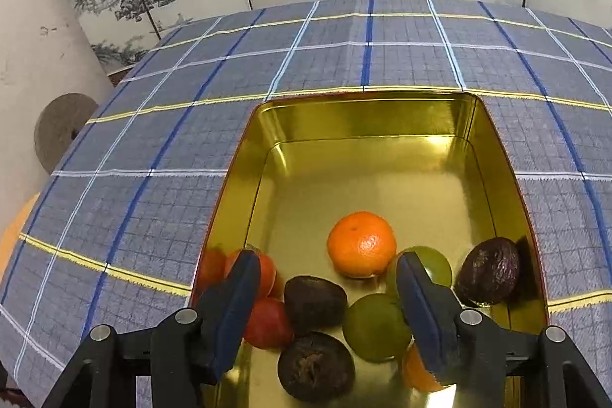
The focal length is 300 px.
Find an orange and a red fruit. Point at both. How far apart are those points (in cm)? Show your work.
Orange: at (362, 246), depth ≈ 16.4 cm
Red fruit: at (269, 328), depth ≈ 14.6 cm
Offset across the image ≈ 6.6 cm
Depth offset = 16.4 - 14.6 = 1.8 cm
Total distance = √(offset across the image² + depth offset²) = √(6.6² + 1.8²) = 6.8 cm
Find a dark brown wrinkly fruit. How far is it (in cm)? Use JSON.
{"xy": [315, 369], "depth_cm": 12.8}
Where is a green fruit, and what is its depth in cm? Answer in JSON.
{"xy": [376, 331], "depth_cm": 13.3}
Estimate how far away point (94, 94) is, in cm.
129.8
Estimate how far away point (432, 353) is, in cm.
7.1
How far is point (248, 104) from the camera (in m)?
0.320
